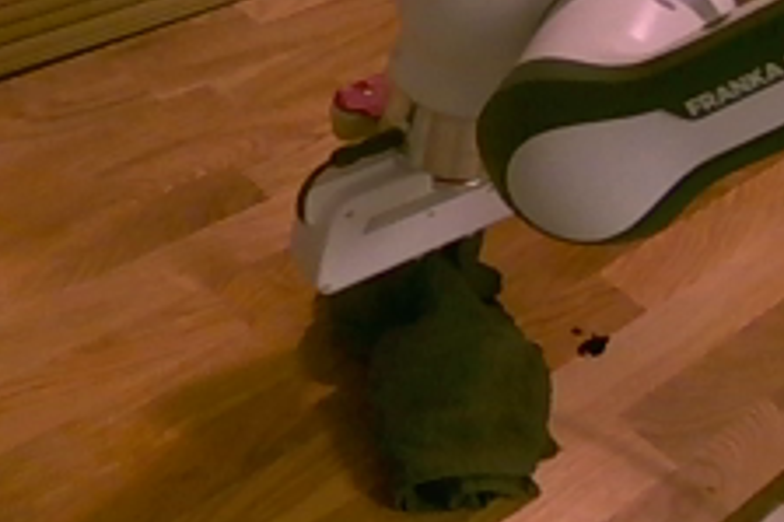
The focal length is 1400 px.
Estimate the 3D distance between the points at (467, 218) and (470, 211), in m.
0.005
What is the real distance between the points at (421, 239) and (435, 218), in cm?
1.6
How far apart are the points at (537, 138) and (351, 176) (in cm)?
17.1
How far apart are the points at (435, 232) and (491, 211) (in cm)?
4.2
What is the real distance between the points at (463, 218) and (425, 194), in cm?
4.4
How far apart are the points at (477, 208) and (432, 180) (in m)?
0.056
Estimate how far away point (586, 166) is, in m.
0.629
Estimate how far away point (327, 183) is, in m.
0.783
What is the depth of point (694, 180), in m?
0.621
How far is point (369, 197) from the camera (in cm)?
78.6
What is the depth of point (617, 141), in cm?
62.1
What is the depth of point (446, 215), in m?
0.835
